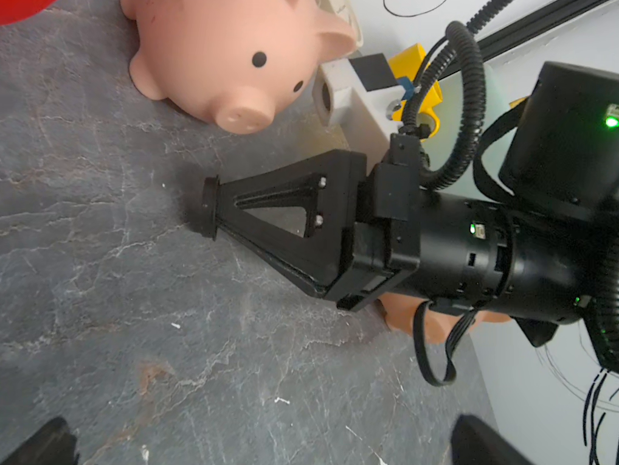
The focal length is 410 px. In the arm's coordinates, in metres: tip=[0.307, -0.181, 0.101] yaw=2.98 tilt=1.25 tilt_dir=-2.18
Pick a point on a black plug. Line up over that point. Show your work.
Black plug: at (210, 225)
Going straight down, the gripper lands at: (47, 435)
Gap right in the picture: about 0.065 m
Gap up in the picture: about 0.102 m
Picture right, in the arm's axes = (cos(yaw), sin(yaw)) = (cos(2.98), sin(2.98)) = (-0.987, 0.161)
Picture up, in the arm's axes = (-sin(yaw), cos(yaw)) = (-0.161, -0.987)
Move = gap right * picture right + gap up * picture up = 0.065 * (-0.987, 0.161) + 0.102 * (-0.161, -0.987) = (-0.081, -0.090) m
New position = tip + move = (0.307, -0.181) + (-0.081, -0.090) = (0.226, -0.271) m
Distance to move = sqrt((-0.081)^2 + (-0.090)^2) = 0.121 m
Lined up before the move (within 0.02 m)? 0.121 >= 0.02, so no
